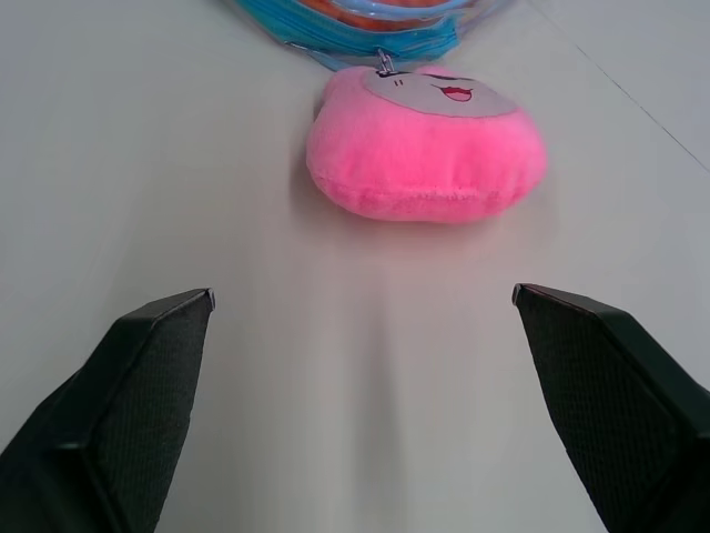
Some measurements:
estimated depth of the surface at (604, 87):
28.6 cm.
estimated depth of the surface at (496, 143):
16.4 cm.
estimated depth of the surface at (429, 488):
15.7 cm.
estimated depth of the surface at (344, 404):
16.9 cm.
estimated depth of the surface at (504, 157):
16.6 cm.
